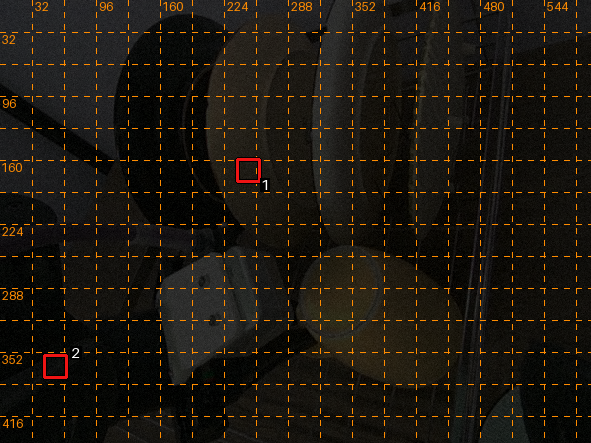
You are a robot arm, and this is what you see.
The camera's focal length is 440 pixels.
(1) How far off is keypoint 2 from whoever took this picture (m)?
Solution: 0.079 m
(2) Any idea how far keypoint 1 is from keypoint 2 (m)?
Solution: 0.249 m
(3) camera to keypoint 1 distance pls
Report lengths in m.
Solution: 0.319 m
